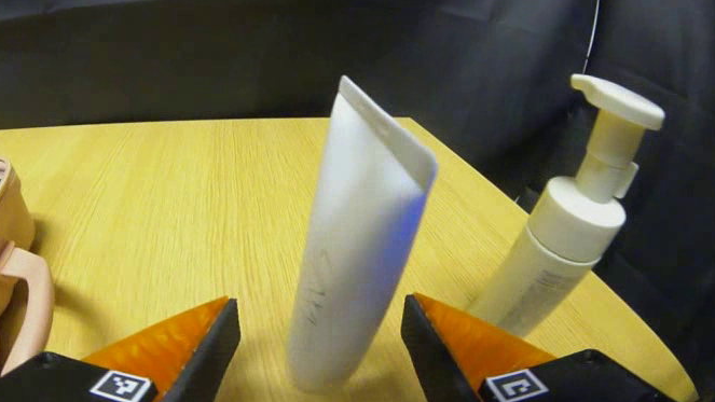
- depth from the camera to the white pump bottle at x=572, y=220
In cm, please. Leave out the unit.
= 12.9
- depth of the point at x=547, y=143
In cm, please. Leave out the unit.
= 64.4
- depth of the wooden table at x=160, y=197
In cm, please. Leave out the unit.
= 26.4
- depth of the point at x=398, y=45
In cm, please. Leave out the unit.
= 43.6
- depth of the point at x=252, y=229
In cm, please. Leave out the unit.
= 25.5
